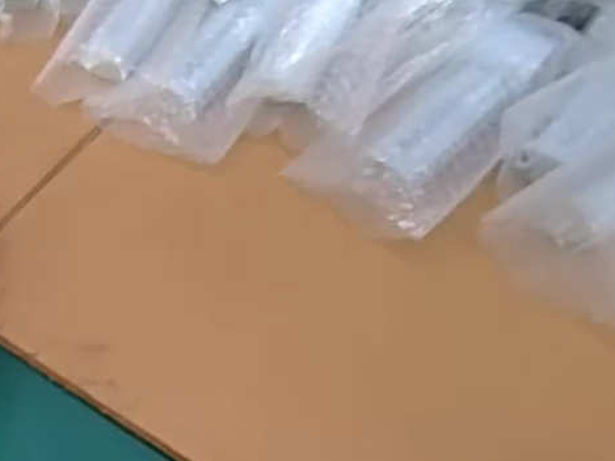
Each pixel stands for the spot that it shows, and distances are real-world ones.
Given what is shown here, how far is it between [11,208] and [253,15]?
21.2cm

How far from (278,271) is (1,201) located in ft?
0.59

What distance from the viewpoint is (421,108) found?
549 millimetres

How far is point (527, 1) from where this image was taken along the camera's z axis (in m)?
0.58

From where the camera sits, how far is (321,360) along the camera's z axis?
0.49 meters

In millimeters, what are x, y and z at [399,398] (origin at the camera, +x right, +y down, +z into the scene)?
(45, 88, 475)

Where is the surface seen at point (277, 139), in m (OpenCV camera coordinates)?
(-0.022, -0.060, 0.567)

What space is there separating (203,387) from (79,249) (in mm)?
121

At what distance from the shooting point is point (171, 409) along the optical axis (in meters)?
0.45

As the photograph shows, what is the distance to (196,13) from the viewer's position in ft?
1.96

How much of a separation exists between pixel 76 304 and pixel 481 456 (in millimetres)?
230

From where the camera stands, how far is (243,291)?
0.51 metres

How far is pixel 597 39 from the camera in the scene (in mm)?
587

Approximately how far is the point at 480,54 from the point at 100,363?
304 millimetres

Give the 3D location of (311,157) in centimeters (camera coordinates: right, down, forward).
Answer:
(0.0, -4.7, 55.7)

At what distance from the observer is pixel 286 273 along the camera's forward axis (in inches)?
20.45

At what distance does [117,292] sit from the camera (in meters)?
0.50
